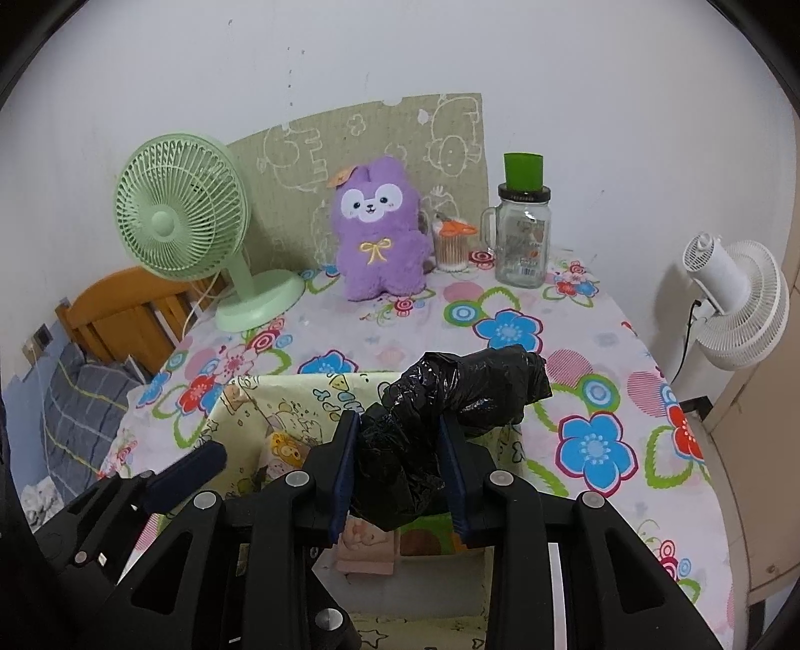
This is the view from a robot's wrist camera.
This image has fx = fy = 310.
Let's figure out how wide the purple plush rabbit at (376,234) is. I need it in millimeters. The purple plush rabbit at (376,234) measures 117 mm across.
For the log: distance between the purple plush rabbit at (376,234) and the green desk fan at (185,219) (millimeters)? The real-world distance between the purple plush rabbit at (376,234) and the green desk fan at (185,219) is approximately 252 mm.
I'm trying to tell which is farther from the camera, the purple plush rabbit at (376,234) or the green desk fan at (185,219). When the purple plush rabbit at (376,234) and the green desk fan at (185,219) are compared by camera distance, the farther is the purple plush rabbit.
